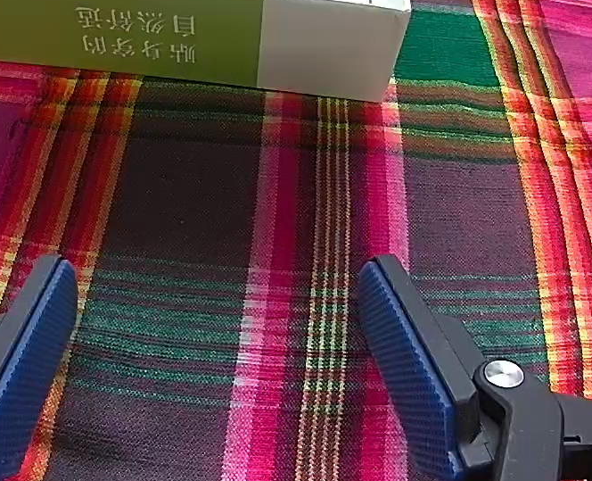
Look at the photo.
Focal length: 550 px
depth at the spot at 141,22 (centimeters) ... 13.1
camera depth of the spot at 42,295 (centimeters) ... 9.4
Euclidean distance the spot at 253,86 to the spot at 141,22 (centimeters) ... 3.7
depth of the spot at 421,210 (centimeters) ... 14.3
